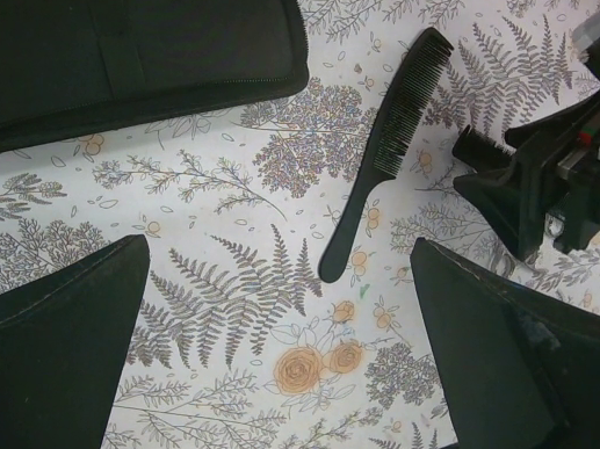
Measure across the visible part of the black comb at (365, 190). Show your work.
Actual size ~ 20.5 cm
Opposite edges: (325, 281), (437, 31)
Size in pixels = sqrt((437 - 325)**2 + (281 - 31)**2) = 274 px
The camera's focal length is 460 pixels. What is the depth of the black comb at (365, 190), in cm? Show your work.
Distance = focal length * actual size / size in pixels = 460 * 20.5 / 274 = 34.4 cm
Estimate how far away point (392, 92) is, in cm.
33.8
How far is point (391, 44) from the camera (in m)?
0.334
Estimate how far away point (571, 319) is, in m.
0.082
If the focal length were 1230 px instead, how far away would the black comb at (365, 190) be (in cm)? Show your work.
Distance = focal length * actual size / size in pixels = 1230 * 20.5 / 274 = 92.0 cm
